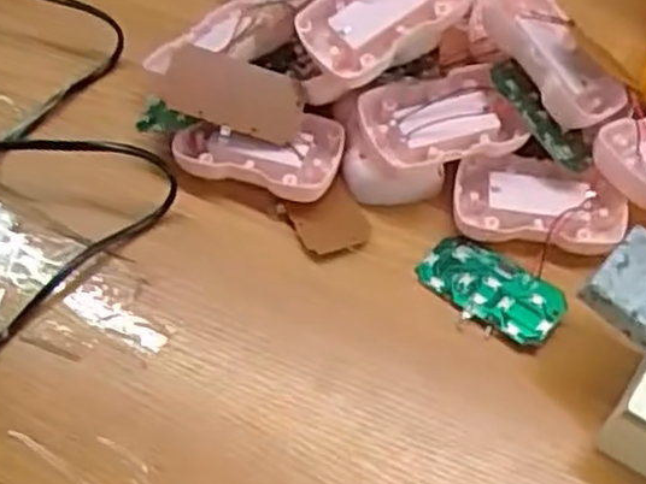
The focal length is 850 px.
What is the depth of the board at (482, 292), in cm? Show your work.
Endpoints: (426, 255), (556, 329)
Real size ≈ 7.7 cm
Size in pixels = √((556 − 426)² + (329 − 255)²) = 150 px
Distance = focal length × real size / size in pixels = 850 × 7.7 / 150 = 43.6 cm
